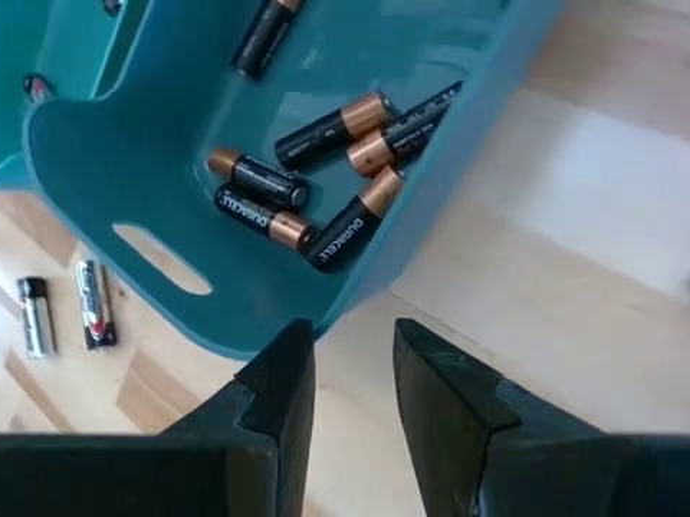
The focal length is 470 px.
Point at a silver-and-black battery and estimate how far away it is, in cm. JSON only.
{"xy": [101, 335], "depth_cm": 25.1}
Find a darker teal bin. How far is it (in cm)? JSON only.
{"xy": [117, 148], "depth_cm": 18.5}
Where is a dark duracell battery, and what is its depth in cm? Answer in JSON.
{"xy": [266, 181], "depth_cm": 19.7}
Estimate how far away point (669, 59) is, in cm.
14.3
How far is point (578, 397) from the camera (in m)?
0.153
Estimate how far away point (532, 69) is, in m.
0.161
